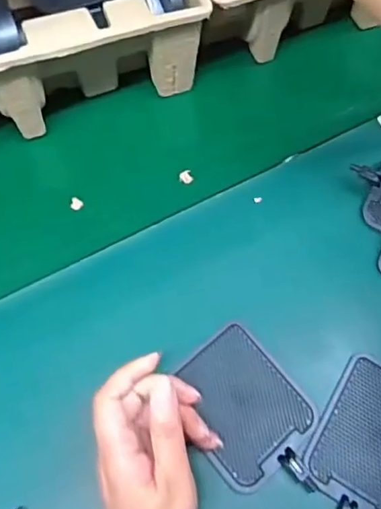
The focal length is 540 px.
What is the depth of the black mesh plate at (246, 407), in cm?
38.5
